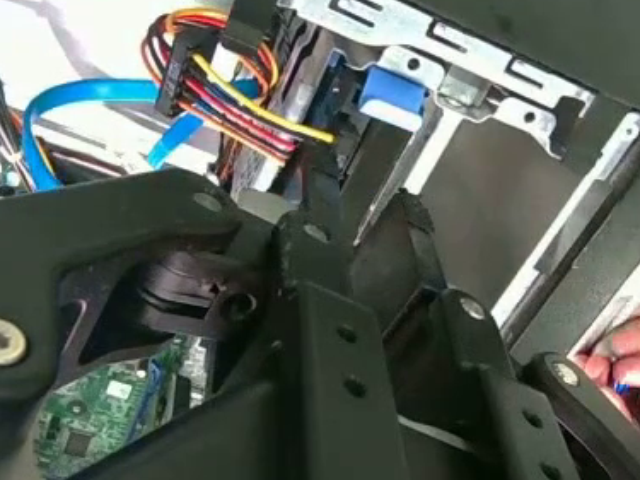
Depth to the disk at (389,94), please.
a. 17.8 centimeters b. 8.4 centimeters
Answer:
a
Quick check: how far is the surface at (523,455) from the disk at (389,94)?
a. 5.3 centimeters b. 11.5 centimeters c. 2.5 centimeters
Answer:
b
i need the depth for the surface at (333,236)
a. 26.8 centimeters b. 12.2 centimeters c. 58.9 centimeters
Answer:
b
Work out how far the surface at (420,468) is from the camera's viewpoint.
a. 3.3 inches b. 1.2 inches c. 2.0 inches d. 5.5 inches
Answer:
a
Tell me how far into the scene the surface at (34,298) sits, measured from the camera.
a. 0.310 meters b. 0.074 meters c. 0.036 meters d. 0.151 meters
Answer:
b
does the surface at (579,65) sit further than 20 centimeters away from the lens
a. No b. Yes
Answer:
a
